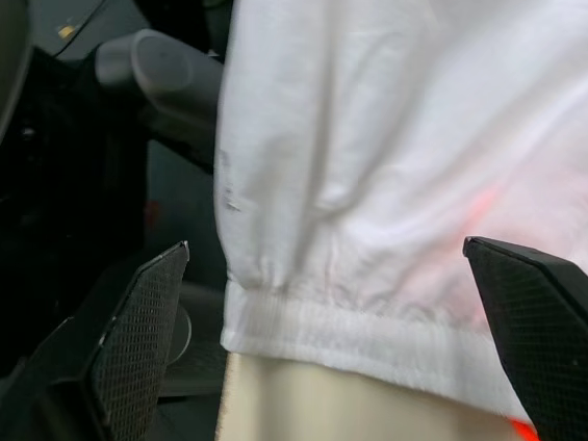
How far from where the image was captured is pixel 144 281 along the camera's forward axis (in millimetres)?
75

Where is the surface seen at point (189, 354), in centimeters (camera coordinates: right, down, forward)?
(-8.5, 10.9, 33.1)

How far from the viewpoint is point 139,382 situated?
7.1 cm

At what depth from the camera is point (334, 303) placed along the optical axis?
15.8 cm

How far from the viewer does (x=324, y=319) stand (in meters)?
0.16

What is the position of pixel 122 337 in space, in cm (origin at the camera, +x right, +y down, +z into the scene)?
(-2.8, 1.9, 6.5)

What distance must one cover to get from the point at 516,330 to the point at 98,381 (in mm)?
76

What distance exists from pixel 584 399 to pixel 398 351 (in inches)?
3.57

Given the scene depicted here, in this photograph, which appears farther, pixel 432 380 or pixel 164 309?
pixel 432 380

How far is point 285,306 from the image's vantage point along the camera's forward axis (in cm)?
16.1

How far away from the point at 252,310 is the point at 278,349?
1.9 centimetres

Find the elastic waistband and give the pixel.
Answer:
[374, 336]

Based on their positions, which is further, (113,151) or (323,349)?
(113,151)

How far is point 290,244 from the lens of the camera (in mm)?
152

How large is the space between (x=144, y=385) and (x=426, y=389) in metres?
0.11

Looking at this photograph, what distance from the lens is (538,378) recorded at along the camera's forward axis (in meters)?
0.07

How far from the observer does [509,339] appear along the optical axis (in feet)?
0.28

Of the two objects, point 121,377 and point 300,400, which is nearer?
point 121,377
